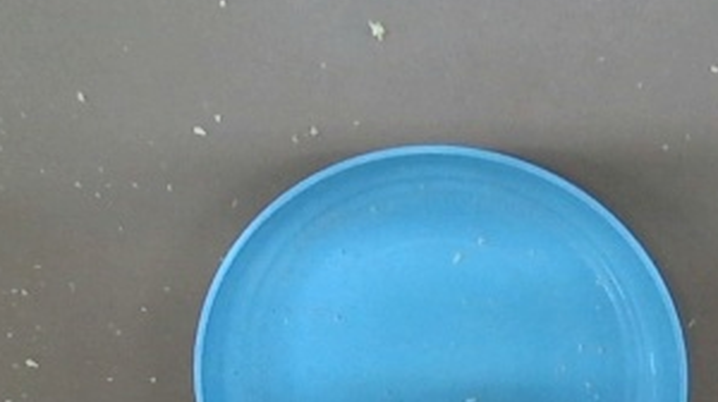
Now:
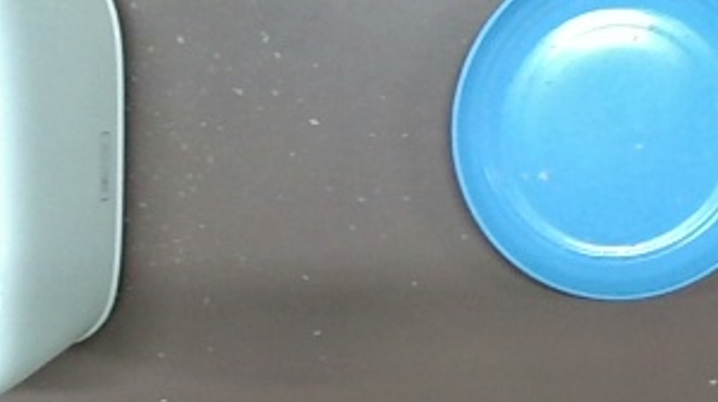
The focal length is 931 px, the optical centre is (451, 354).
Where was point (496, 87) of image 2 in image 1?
[263, 325]
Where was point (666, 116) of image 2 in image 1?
[507, 359]
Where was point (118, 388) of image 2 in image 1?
out of view
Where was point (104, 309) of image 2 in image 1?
out of view
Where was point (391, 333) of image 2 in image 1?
out of view
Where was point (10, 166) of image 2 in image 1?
out of view
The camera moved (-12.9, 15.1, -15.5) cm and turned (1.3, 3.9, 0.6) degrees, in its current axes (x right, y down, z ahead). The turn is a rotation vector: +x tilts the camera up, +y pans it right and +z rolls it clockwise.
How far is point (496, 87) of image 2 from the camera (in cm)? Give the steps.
Same point in image 1: (263, 325)
Lens distortion: small
With the camera's turn undone = (263, 325) rotated by (-1.3, -3.9, -0.6) degrees = (196, 348)
Parallax in x = 196 - 496 = -300 px
Pixels from centre = 196 - 451 = -255 px
Depth = (focal length · move right - pixels from centre · move ahead) / parallax = (931 · (-12.9) - (-255) · (-15.5)) / (-300) = (-12009.9 - 3952.5) / (-300) = -15962.4 / (-300) = 53.2 cm
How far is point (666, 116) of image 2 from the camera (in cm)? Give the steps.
Same point in image 1: (507, 359)
Lens distortion: small
With the camera's turn undone = (507, 359) rotated by (-1.3, -3.9, -0.6) degrees = (444, 380)
Parallax in y = 380 - 116 = 264 px
Pixels from centre = 380 - 354 = 26 px
Depth = (focal length · move down - pixels from centre · move ahead) / parallax = (931 · 15.1 - 26 · (-15.5)) / 264 = (14058.1 - (-403)) / 264 = 14461.1 / 264 = 54.8 cm
